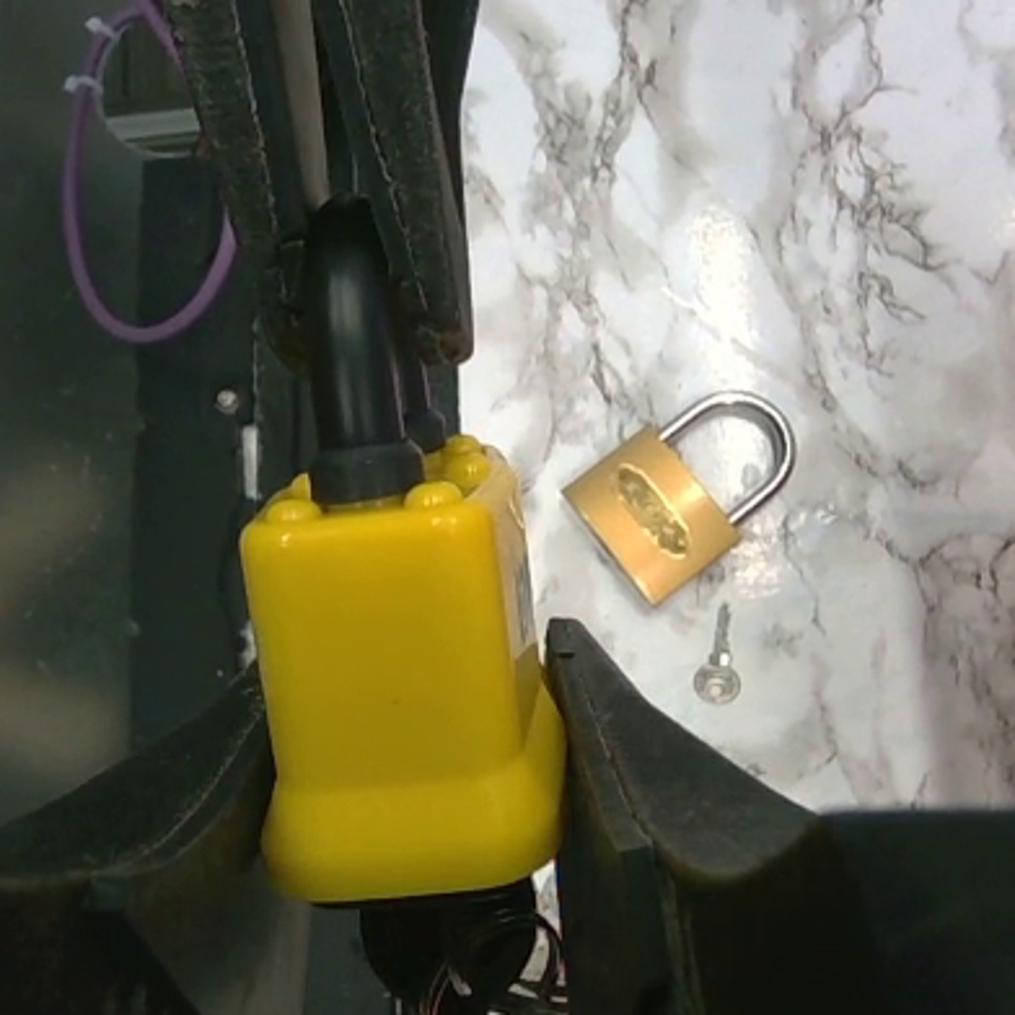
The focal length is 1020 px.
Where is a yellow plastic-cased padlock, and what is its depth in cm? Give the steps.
Location: (418, 739)
Opposite edges: (385, 503), (423, 894)
Span in the image = √((423 − 385)² + (894 − 503)²) = 393 px
Real span ≈ 3.4 cm
Distance = focal length × real span ÷ span in the image = 1020 × 3.4 ÷ 393 = 8.8 cm
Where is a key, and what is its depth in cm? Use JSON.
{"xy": [713, 682], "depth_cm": 45.2}
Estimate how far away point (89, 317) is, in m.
0.523
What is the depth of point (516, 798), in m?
0.088
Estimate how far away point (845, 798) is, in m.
0.436
